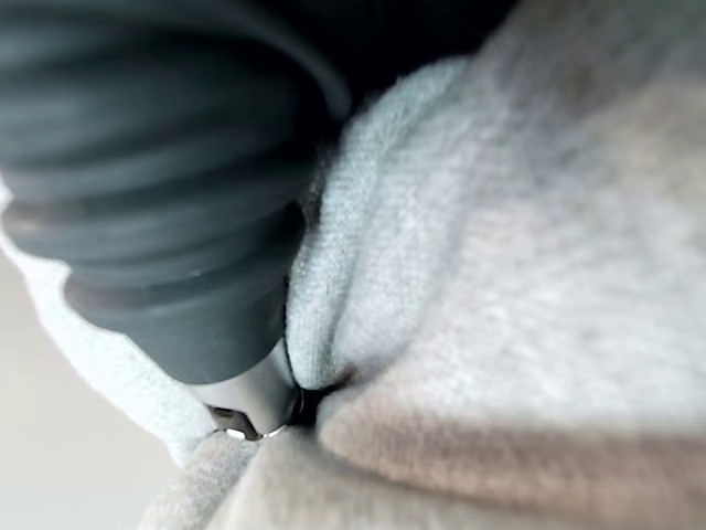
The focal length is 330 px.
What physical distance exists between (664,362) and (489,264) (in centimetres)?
2.0

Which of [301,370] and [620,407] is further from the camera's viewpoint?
[301,370]

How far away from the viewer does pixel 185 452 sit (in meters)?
0.097

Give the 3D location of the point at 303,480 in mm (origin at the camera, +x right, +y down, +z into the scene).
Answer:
(-7, 32, 53)

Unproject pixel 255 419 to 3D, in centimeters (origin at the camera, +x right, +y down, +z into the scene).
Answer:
(-1.9, 3.0, 7.2)

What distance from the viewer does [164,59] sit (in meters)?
0.033

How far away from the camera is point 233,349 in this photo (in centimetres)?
5.7

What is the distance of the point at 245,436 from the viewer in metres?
0.075

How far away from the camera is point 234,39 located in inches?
1.42

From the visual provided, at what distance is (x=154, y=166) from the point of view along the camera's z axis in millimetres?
37

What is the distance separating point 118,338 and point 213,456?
37mm

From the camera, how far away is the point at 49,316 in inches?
3.09

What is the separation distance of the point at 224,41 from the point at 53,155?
0.071 ft

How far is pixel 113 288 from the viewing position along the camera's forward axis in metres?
0.048

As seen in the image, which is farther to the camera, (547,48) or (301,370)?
(301,370)

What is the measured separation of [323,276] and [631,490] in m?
0.047

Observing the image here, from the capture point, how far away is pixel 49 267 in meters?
0.069

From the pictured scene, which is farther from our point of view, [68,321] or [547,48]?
[68,321]

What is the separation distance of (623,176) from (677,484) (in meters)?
0.031

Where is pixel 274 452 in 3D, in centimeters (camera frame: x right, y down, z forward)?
(-1.3, 3.2, 6.1)
